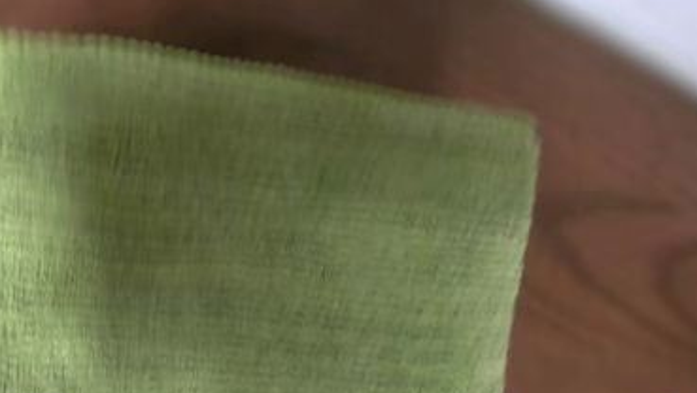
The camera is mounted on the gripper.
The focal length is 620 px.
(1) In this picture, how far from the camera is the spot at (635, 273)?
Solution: 13.9 inches
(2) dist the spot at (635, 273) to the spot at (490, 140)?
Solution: 8.7 inches
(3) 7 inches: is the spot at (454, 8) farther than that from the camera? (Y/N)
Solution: Y
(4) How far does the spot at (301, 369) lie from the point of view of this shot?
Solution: 6.1 inches
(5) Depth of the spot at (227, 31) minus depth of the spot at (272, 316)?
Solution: 5.0 inches
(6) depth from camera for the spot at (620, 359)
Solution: 13.6 inches
